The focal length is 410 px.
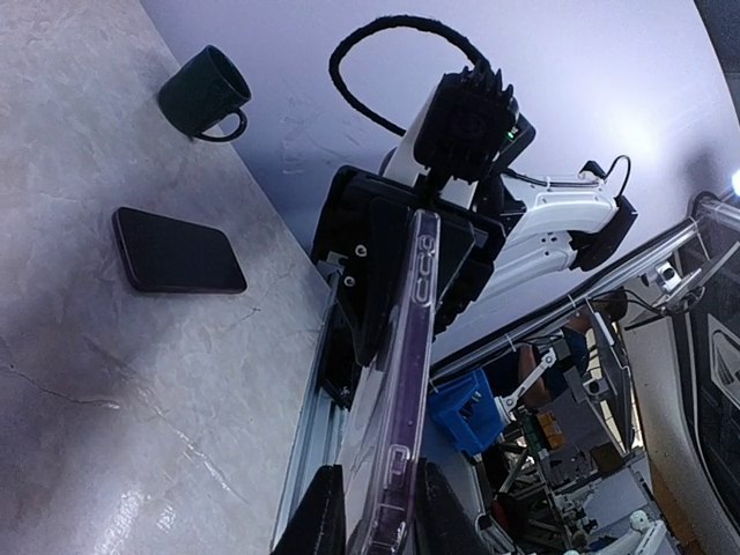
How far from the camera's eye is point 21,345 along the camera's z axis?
0.502 ft

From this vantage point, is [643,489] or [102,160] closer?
[102,160]

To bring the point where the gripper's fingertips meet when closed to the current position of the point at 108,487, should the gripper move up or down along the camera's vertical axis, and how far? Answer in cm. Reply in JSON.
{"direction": "down", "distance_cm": 5.6}

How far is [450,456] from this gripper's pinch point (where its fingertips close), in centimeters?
74.3

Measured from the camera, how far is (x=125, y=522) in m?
0.157

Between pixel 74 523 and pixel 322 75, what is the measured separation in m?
0.650

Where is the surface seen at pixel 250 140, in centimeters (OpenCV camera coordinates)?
(-20.4, -23.2, 64.2)

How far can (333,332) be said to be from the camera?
0.548 meters

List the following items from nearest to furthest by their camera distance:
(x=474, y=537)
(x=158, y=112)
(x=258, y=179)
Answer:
(x=474, y=537) < (x=158, y=112) < (x=258, y=179)

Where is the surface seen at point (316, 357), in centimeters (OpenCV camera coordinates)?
(-6.5, 9.4, 47.5)

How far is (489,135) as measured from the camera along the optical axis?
16.5 cm

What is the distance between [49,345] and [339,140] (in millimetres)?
556

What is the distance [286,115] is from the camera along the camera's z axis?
24.71 inches

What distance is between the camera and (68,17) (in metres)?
0.289

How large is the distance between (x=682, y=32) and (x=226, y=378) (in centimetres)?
95.3

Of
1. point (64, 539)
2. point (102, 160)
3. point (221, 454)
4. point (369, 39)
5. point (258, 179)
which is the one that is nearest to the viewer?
point (64, 539)

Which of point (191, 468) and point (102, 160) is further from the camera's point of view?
point (102, 160)

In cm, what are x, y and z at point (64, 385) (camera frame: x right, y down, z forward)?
(-16.2, 5.7, 16.8)

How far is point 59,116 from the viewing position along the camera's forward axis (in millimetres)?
243

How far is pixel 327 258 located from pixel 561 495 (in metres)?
3.598

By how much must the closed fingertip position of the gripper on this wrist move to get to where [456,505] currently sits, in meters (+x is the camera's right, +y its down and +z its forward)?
(0.015, -0.006, -0.023)

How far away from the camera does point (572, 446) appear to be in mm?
3424

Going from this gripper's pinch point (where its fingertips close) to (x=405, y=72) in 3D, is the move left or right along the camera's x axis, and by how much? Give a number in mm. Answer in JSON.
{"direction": "right", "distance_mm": 53}

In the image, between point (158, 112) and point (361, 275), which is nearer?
point (361, 275)

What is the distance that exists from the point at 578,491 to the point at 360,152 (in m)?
3.473

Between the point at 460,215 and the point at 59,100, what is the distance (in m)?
0.330

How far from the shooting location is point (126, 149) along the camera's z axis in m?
0.318
